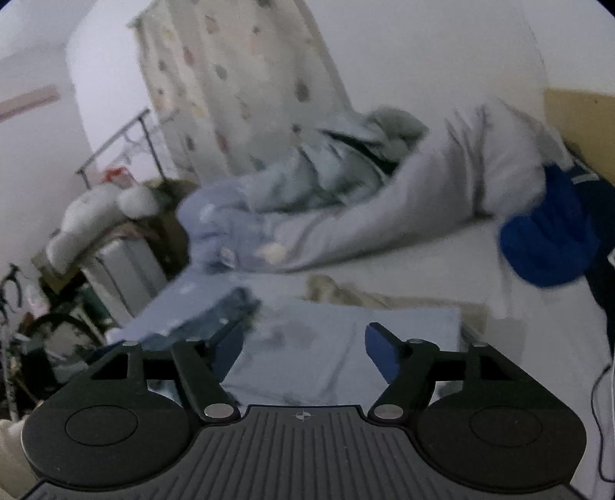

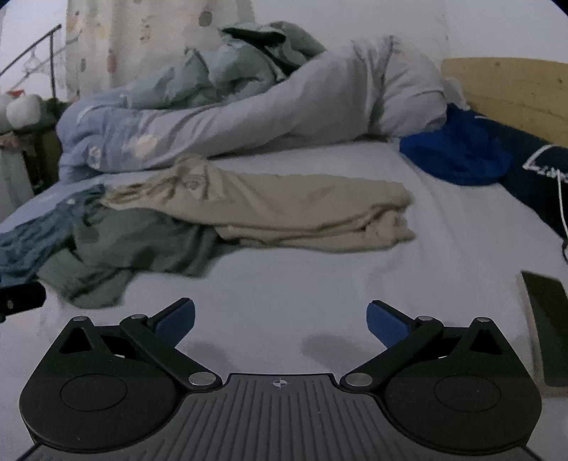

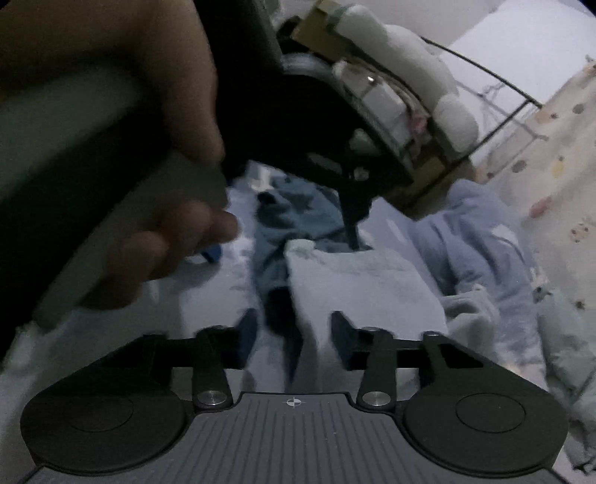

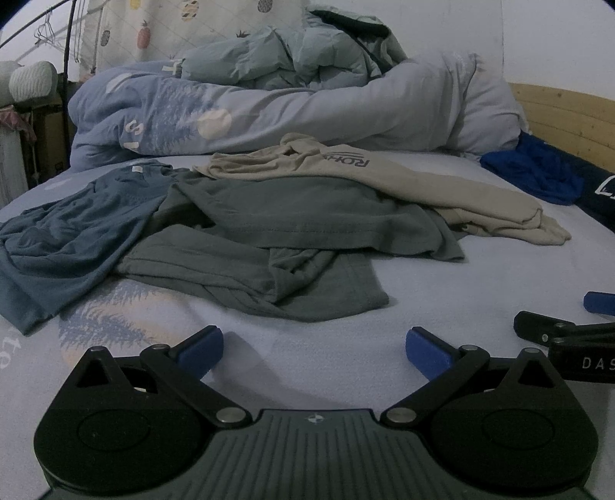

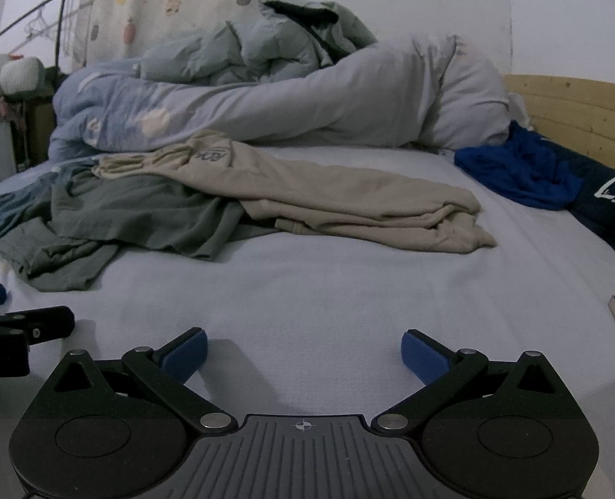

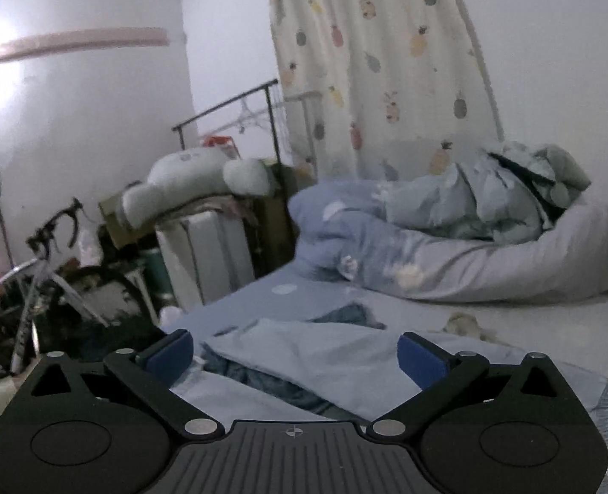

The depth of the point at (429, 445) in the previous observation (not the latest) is 0.04 m.
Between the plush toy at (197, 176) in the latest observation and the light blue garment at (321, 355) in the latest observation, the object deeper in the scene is the plush toy.
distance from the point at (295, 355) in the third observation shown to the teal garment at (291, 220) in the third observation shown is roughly 0.14 m
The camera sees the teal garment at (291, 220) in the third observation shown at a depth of 0.28 m.
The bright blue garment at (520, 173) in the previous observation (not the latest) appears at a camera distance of 0.49 m.
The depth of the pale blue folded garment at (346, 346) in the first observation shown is 0.51 m.
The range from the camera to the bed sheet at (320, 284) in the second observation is 0.24 m.
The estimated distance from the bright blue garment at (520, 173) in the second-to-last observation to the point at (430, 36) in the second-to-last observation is 0.47 m.
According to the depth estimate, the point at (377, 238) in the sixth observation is 0.95 m from the camera.
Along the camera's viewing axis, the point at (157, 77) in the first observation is 1.32 m out.
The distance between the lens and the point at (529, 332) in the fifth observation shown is 0.15 m.
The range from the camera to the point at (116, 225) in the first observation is 1.29 m.
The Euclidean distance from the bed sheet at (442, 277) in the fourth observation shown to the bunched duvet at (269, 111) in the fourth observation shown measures 0.52 m.
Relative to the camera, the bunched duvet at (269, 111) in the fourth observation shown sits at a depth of 0.56 m.
